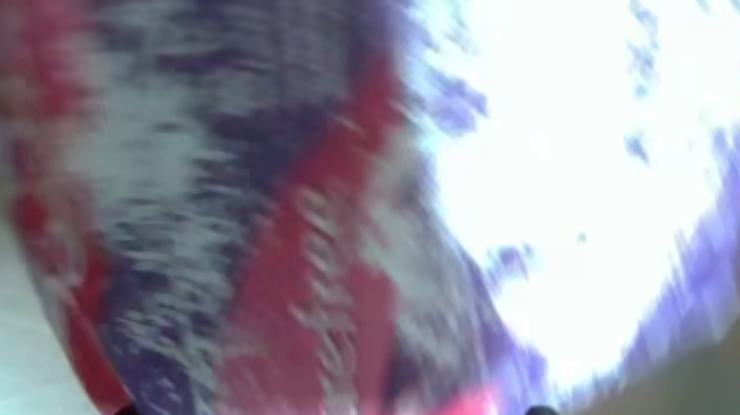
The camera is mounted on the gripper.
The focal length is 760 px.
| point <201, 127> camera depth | 86 mm |
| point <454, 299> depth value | 101 mm |
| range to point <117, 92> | 85 mm |
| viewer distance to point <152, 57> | 84 mm |
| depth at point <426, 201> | 96 mm |
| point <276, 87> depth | 86 mm |
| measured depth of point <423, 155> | 94 mm |
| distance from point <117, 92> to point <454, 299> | 50 mm |
